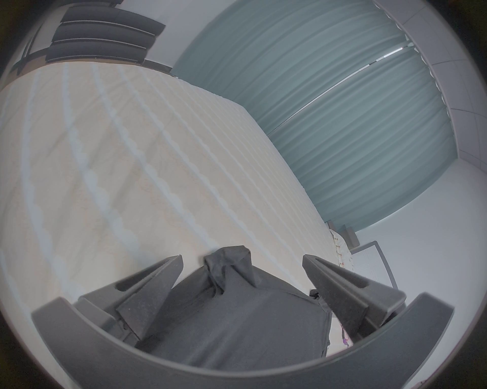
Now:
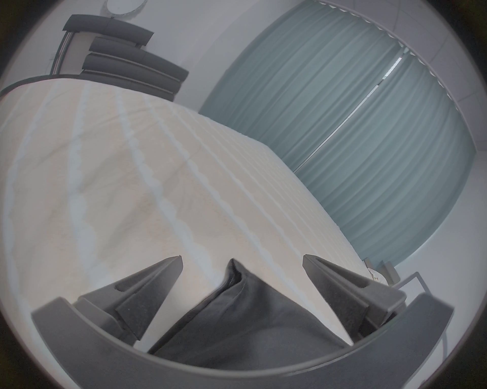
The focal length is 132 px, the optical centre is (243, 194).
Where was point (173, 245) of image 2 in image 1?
[157, 194]
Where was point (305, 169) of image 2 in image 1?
[280, 132]
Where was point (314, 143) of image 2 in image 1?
[291, 108]
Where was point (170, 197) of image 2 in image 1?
[151, 162]
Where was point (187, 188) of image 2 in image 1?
[163, 154]
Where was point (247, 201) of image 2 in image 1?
[211, 162]
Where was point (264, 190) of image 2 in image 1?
[228, 152]
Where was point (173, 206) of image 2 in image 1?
[155, 168]
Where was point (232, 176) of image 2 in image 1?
[200, 141]
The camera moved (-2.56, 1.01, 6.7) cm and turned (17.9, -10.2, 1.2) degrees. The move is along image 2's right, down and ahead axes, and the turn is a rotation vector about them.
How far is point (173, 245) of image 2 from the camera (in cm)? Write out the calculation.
In image 1: (157, 194)
Lens distortion: too large to triangulate
Estimated depth ≈ 10.1 cm
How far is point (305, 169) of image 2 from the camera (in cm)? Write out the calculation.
In image 1: (280, 132)
Lens distortion: too large to triangulate
Estimated depth ≈ 126.0 cm
